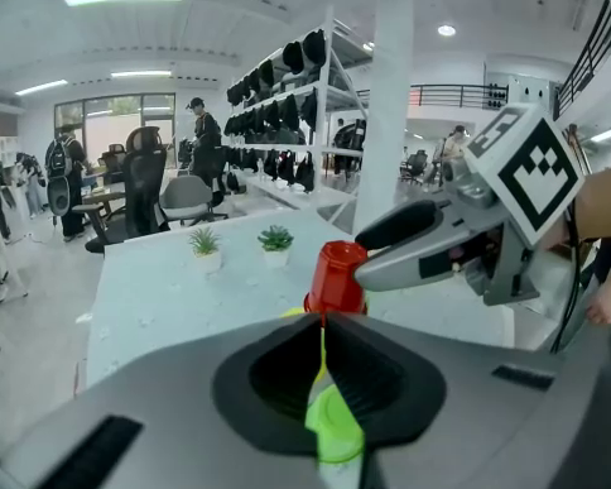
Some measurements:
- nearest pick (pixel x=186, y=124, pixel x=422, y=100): pixel x=186, y=124
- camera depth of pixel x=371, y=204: 1.42 m
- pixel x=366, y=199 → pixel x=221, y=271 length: 1.31 m
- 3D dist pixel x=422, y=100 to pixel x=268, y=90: 6.21 m
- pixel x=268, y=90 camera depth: 1.58 m
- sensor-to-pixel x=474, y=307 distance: 0.29 m
